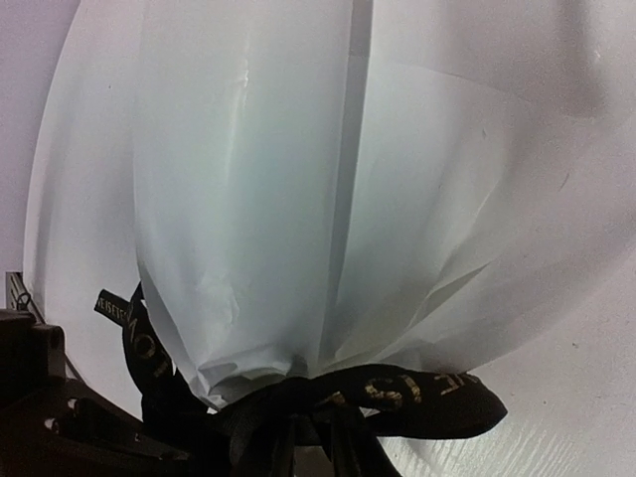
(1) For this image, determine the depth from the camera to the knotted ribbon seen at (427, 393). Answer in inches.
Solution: Looks like 4 inches.
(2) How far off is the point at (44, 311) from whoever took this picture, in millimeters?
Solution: Around 415 millimeters.
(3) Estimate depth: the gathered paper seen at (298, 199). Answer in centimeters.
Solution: Roughly 15 centimeters from the viewpoint.
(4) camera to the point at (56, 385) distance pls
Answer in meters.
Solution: Looks like 0.10 meters.
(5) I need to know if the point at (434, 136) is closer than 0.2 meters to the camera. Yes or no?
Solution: Yes.
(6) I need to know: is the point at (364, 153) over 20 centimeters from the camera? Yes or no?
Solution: No.
